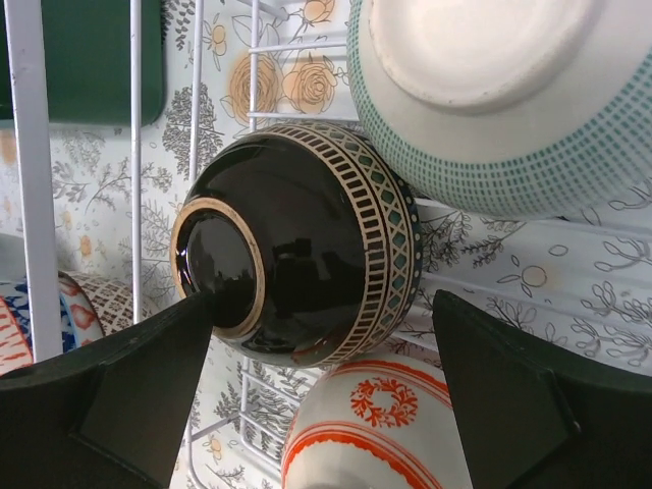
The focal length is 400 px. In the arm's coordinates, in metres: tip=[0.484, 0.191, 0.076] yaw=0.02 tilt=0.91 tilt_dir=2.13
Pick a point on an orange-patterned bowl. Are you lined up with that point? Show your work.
Orange-patterned bowl: pixel (374, 425)
Where the gripper would land if lowered straight down: (322, 300)
Error right in the image: about 0.020 m
Error up in the image: about -0.045 m
Image right, in the arm's axes = (cos(yaw), sin(yaw)) = (cos(0.02), sin(0.02)) = (1.000, 0.020)
Image up, in the arm's axes = (-sin(yaw), cos(yaw)) = (-0.020, 1.000)
Move = error right * image right + error up * image up = 0.020 * (1.000, 0.020) + (-0.045) * (-0.020, 1.000) = (0.021, -0.045) m
Target = tip + move = (0.484, 0.191) + (0.021, -0.045) = (0.505, 0.146) m
Length of the move = sqrt(0.021^2 + (-0.045)^2) = 0.050 m
Lined up (within 0.02 m)? 0.050 >= 0.02, so no
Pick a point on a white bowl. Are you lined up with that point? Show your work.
White bowl: pixel (507, 107)
Where the gripper would land if lowered straight down: (322, 300)
Error right in the image: about 0.064 m
Error up in the image: about 0.058 m
Image right, in the arm's axes = (cos(yaw), sin(yaw)) = (cos(0.02), sin(0.02)) = (1.000, 0.020)
Image up, in the arm's axes = (-sin(yaw), cos(yaw)) = (-0.020, 1.000)
Move = error right * image right + error up * image up = 0.064 * (1.000, 0.020) + 0.058 * (-0.020, 1.000) = (0.063, 0.059) m
Target = tip + move = (0.484, 0.191) + (0.063, 0.059) = (0.547, 0.250) m
Length of the move = sqrt(0.063^2 + 0.059^2) = 0.086 m
Lined up (within 0.02 m)? 0.086 >= 0.02, so no
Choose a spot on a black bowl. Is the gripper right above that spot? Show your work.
Black bowl: pixel (297, 224)
Where the gripper would land if lowered straight down: (322, 300)
Error right in the image: about 0.002 m
Error up in the image: about 0.029 m
Image right, in the arm's axes = (cos(yaw), sin(yaw)) = (cos(0.02), sin(0.02)) = (1.000, 0.020)
Image up, in the arm's axes = (-sin(yaw), cos(yaw)) = (-0.020, 1.000)
Move = error right * image right + error up * image up = 0.002 * (1.000, 0.020) + 0.029 * (-0.020, 1.000) = (0.001, 0.029) m
Target = tip + move = (0.484, 0.191) + (0.001, 0.029) = (0.485, 0.220) m
Length of the move = sqrt(0.001^2 + 0.029^2) = 0.029 m
Lined up (within 0.02 m)? 0.029 >= 0.02, so no
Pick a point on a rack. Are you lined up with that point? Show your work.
Rack: pixel (31, 38)
Where the gripper would land if lowered straight down: (322, 300)
Error right in the image: about -0.083 m
Error up in the image: about 0.092 m
Image right, in the arm's axes = (cos(yaw), sin(yaw)) = (cos(0.02), sin(0.02)) = (1.000, 0.020)
Image up, in the arm's axes = (-sin(yaw), cos(yaw)) = (-0.020, 1.000)
Move = error right * image right + error up * image up = -0.083 * (1.000, 0.020) + 0.092 * (-0.020, 1.000) = (-0.085, 0.090) m
Target = tip + move = (0.484, 0.191) + (-0.085, 0.090) = (0.399, 0.281) m
Length of the move = sqrt((-0.085)^2 + 0.090^2) = 0.124 m
Lined up (within 0.02 m)? 0.124 >= 0.02, so no
